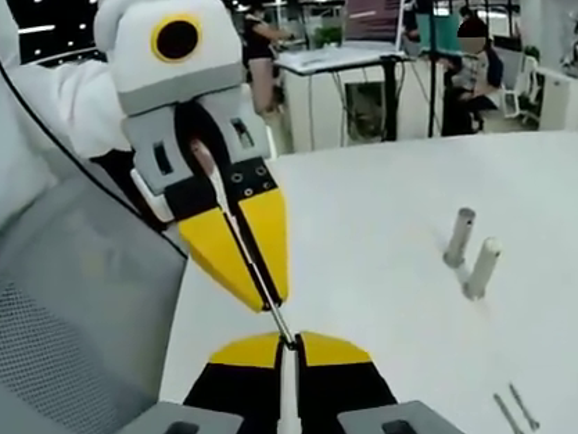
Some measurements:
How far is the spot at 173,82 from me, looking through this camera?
About 14.0 centimeters.
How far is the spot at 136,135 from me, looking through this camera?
About 14.2 centimeters.
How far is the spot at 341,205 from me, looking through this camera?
About 40.9 centimeters.
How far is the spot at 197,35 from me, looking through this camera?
About 12.4 centimeters.
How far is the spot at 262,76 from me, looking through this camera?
About 343.4 centimeters.
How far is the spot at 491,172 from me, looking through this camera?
About 43.5 centimeters.
